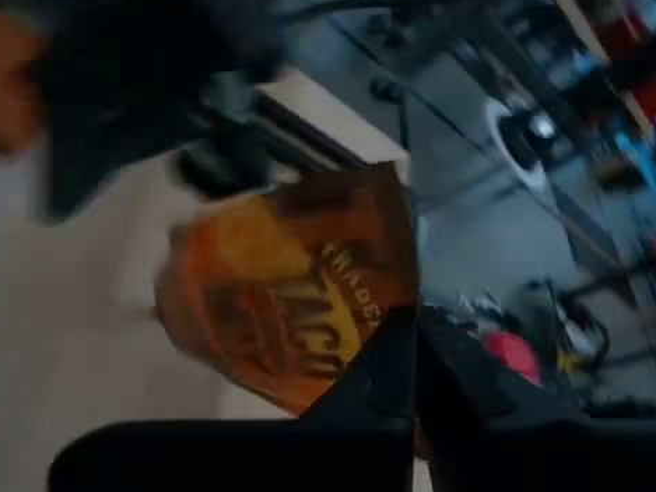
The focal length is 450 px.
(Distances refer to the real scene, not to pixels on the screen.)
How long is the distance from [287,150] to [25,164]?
10.43 inches

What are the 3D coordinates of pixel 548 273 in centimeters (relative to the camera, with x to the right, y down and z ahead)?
(156.2, 19.4, 306.5)

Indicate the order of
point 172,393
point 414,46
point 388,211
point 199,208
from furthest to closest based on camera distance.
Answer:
point 414,46, point 199,208, point 172,393, point 388,211

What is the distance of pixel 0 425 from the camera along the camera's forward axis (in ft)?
0.966

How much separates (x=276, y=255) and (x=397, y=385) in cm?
6.9

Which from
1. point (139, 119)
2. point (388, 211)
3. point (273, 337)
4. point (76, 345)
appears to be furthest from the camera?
point (76, 345)

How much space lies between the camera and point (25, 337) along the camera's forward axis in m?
0.321

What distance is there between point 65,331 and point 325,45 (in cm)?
234.0

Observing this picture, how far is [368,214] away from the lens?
11.1 cm

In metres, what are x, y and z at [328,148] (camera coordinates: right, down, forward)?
(0.001, -0.128, 0.600)

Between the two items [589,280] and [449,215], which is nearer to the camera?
[449,215]

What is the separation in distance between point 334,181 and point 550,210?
12.672 feet

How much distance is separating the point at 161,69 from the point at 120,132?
0.122 ft

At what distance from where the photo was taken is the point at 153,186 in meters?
0.431

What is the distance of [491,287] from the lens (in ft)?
8.222

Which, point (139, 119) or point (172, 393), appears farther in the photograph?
point (172, 393)

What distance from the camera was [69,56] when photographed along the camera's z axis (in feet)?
0.723

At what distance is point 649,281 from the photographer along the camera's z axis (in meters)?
2.922

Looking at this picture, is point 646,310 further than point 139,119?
Yes

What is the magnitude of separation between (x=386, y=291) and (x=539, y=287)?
3139 mm

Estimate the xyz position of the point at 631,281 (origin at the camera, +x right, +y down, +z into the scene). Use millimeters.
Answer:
(2131, 252, 2979)

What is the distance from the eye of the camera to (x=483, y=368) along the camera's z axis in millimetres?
69

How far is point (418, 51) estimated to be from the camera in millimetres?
2751
